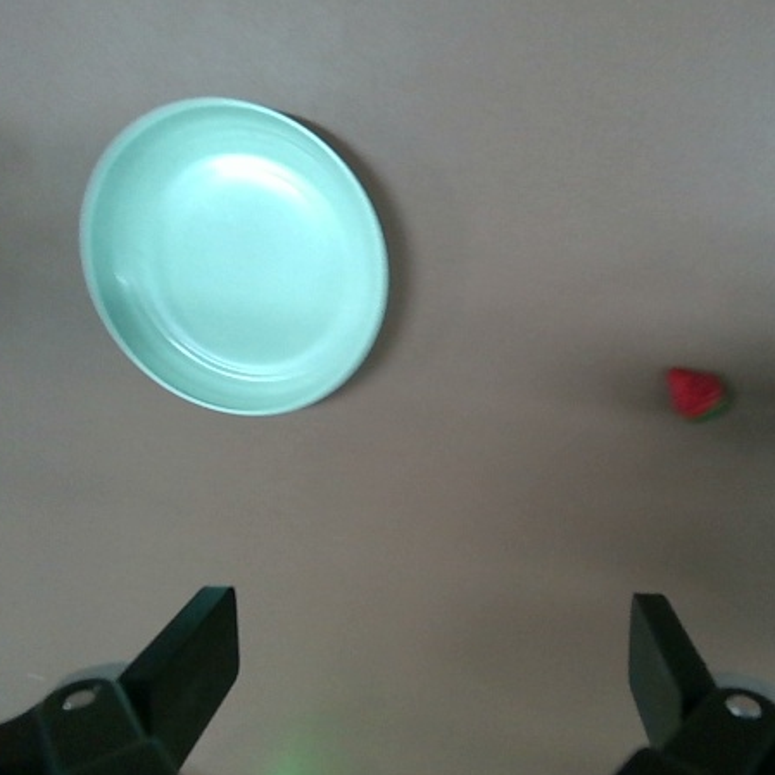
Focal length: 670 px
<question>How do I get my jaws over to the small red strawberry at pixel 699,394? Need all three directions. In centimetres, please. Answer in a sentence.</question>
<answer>For the tool tip to get to the small red strawberry at pixel 699,394, move it 14.9 cm to the right, 2.9 cm up and 25.7 cm forward.</answer>
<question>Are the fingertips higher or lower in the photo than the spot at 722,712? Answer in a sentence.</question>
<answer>In the photo, the fingertips appear higher than the spot at 722,712.</answer>
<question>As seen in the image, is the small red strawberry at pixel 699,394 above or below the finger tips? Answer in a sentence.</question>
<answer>In the image, the small red strawberry at pixel 699,394 is above the finger tips.</answer>
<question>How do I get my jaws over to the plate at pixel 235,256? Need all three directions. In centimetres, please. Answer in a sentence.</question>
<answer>For the tool tip to get to the plate at pixel 235,256, move it 14.9 cm to the left, 11.7 cm up and 28.6 cm forward.</answer>
